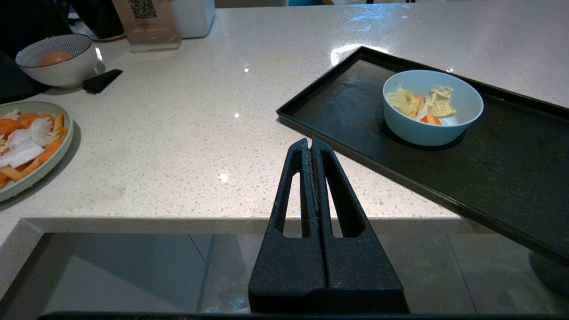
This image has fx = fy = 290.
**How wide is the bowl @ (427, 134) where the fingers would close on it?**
Roughly 117 mm.

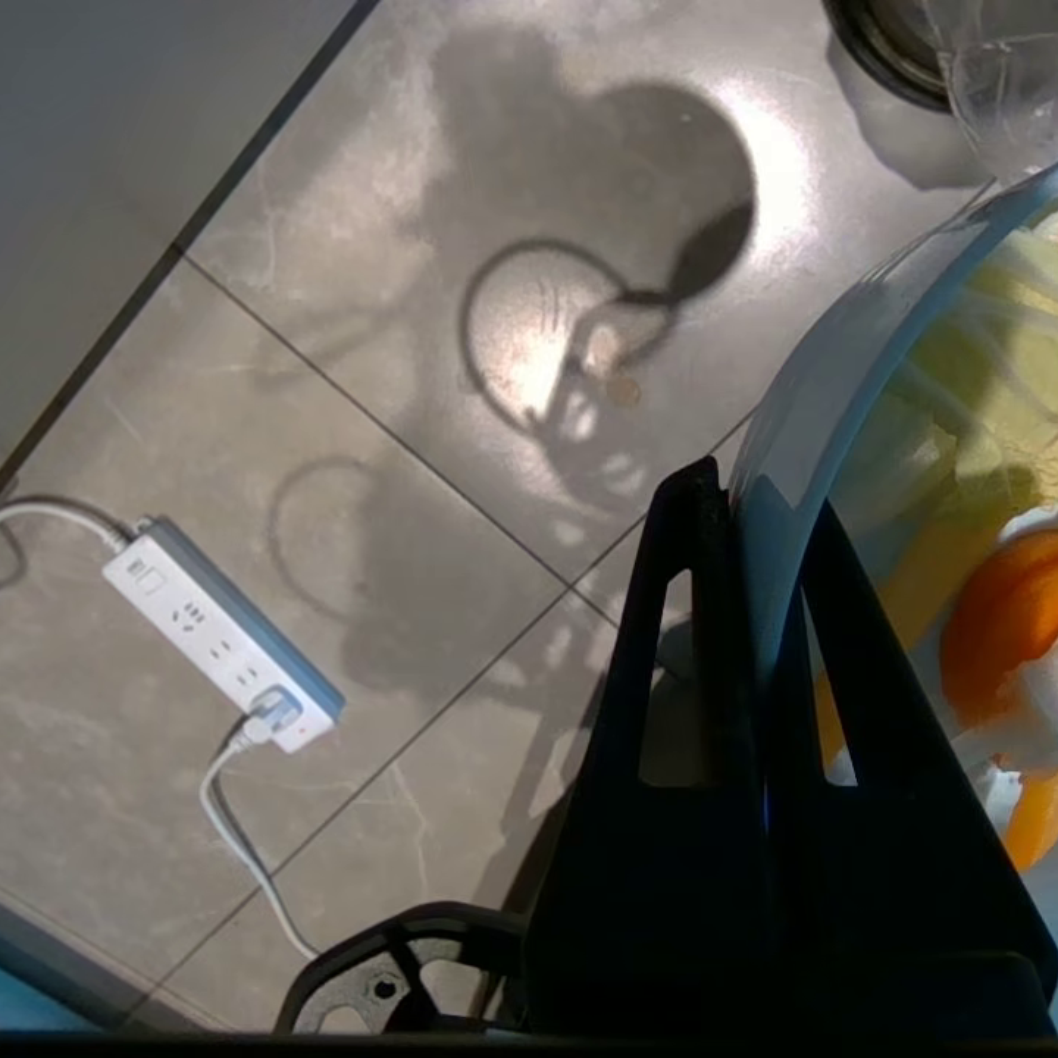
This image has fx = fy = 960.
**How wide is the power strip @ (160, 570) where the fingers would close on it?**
Roughly 66 mm.

